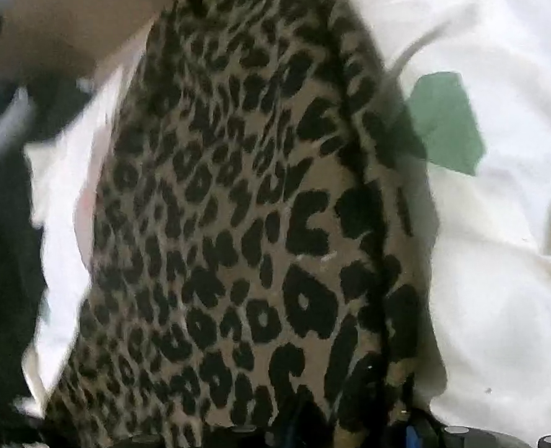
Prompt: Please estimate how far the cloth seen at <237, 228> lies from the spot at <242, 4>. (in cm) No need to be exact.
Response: The distance is about 16 cm.

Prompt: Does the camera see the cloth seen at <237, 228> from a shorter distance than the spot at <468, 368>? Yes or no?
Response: no

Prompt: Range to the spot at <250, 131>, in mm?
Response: Its depth is about 241 mm.

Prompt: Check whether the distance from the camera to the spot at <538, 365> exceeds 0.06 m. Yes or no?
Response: yes

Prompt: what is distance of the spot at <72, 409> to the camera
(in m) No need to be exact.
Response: About 0.36 m.

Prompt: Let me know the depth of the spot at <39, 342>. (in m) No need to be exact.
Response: That's 0.59 m.

